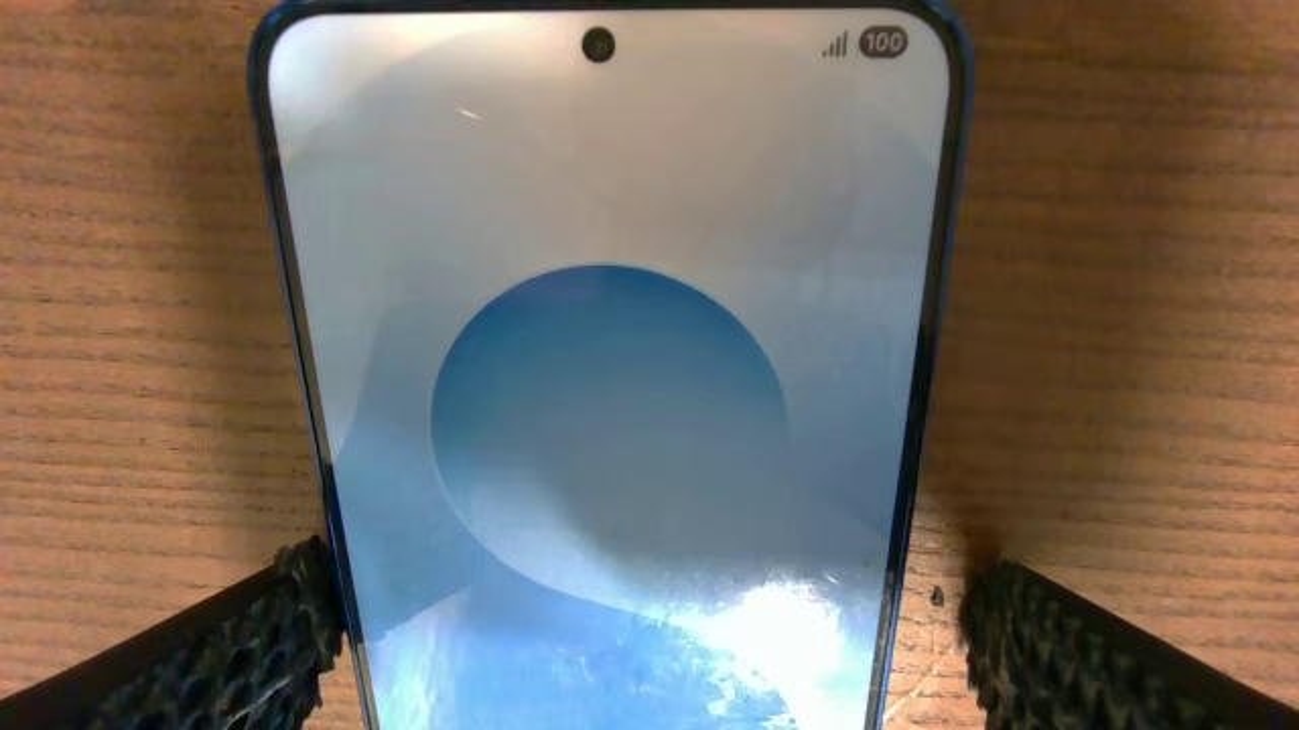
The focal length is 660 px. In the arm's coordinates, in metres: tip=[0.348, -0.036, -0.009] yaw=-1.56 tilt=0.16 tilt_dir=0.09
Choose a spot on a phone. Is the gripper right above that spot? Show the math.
Phone: pixel (616, 195)
Where the gripper would land: (648, 598)
Gap right in the picture: about -0.003 m
Gap up in the picture: about 0.056 m
Picture right, in the arm's axes = (cos(yaw), sin(yaw)) = (cos(-1.56), sin(-1.56)) = (0.011, -1.000)
Picture up, in the arm's axes = (-sin(yaw), cos(yaw)) = (1.000, 0.011)
Move = gap right * picture right + gap up * picture up = -0.003 * (0.011, -1.000) + 0.056 * (1.000, 0.011) = (0.056, 0.004) m
New position = tip + move = (0.348, -0.036) + (0.056, 0.004) = (0.404, -0.032) m
Distance to move = sqrt(0.056^2 + 0.004^2) = 0.056 m
Lined up (within 0.02 m)? 0.056 >= 0.02, so no
